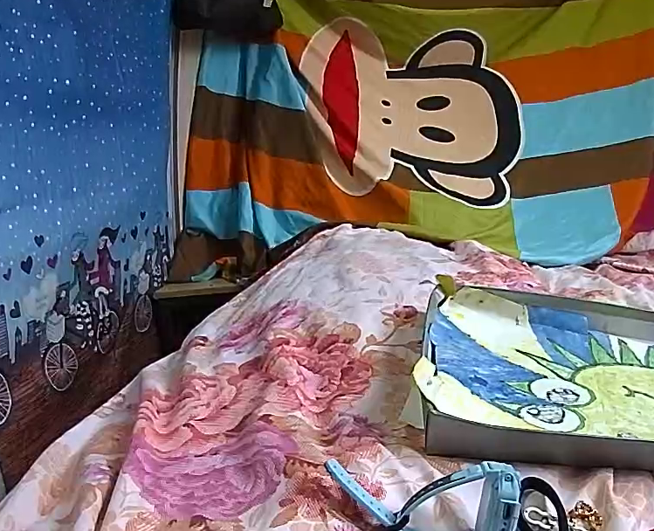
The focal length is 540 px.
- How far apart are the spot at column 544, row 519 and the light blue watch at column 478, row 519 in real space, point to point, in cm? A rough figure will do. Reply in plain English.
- The 3D distance between the spot at column 544, row 519 and the light blue watch at column 478, row 519 comes to 5 cm.
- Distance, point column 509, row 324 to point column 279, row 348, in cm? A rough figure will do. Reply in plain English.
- The direct distance between point column 509, row 324 and point column 279, row 348 works out to 24 cm.
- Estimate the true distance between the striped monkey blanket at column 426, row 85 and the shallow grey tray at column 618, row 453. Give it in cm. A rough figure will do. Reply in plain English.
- Measured point to point, the striped monkey blanket at column 426, row 85 and the shallow grey tray at column 618, row 453 are 154 cm apart.
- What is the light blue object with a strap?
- It is a light blue wristwatch.
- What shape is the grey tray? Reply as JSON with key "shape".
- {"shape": "rectangular"}
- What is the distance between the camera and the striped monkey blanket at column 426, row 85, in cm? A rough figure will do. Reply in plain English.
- The scene depth at the striped monkey blanket at column 426, row 85 is 166 cm.
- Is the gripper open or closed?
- No gripper is visible.
